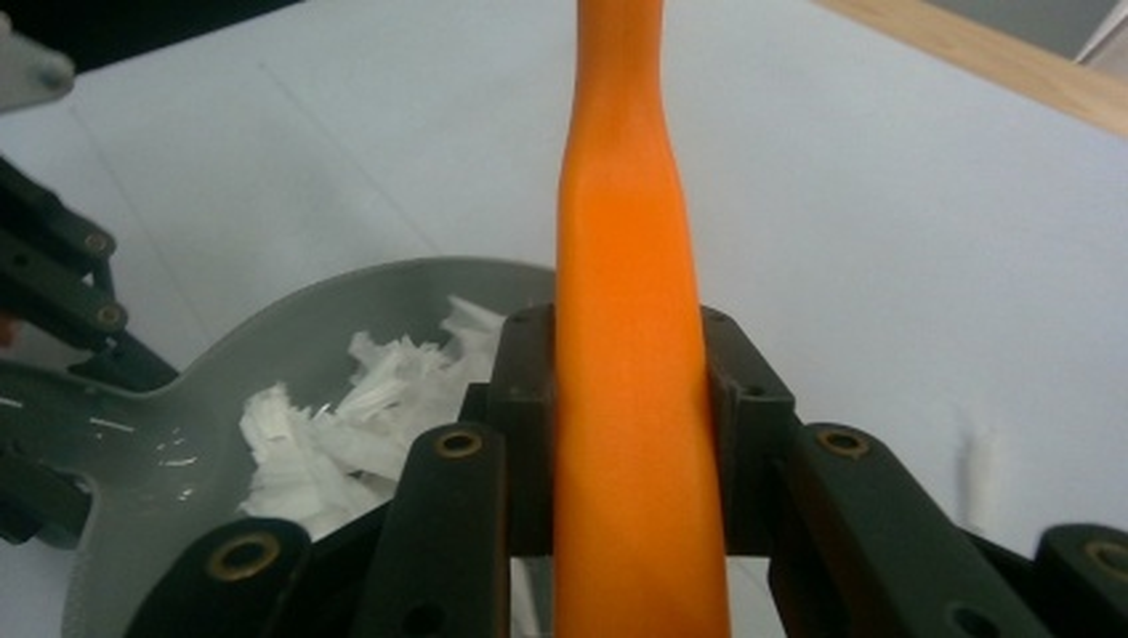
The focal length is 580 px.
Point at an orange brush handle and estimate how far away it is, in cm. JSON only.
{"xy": [639, 540], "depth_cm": 7.4}
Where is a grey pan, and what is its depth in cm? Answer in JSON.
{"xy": [155, 447], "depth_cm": 17.1}
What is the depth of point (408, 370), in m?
0.195
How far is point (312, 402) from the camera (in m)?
0.190
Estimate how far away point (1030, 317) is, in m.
0.227
